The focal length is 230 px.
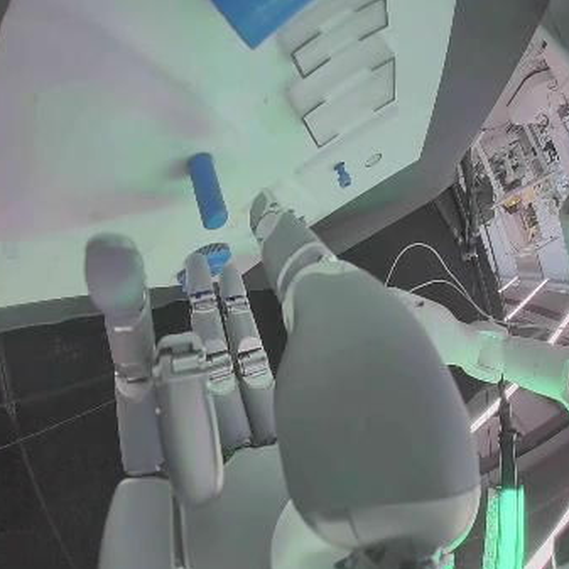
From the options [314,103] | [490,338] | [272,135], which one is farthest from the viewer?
[490,338]

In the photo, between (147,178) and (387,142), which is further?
(387,142)

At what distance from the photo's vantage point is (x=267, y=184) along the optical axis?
214 millimetres

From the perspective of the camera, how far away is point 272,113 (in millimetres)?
140

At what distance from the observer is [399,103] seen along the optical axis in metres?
0.17

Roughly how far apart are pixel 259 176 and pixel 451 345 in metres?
0.42

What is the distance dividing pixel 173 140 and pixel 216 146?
32 mm

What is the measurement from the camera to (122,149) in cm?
10.4

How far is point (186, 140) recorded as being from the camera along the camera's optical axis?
12.6 cm

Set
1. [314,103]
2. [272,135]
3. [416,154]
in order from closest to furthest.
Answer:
[314,103], [272,135], [416,154]

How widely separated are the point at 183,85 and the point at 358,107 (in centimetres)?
11.2

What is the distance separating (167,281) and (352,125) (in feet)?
0.91

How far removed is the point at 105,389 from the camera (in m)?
0.56

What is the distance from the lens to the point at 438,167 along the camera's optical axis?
37.3cm

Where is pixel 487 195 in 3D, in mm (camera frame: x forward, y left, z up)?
(2099, -2519, 968)

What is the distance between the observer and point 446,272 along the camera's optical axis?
0.64 m

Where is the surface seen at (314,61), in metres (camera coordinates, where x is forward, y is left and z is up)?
(0.104, -0.015, 0.099)

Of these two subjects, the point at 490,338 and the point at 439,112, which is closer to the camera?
the point at 439,112

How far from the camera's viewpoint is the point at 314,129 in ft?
0.47

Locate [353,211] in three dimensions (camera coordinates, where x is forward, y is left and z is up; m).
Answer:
(0.410, -0.129, 0.111)

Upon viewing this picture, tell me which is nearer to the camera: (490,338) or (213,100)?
(213,100)

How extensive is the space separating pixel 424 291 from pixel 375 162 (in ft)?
1.84

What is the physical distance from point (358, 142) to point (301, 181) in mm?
67
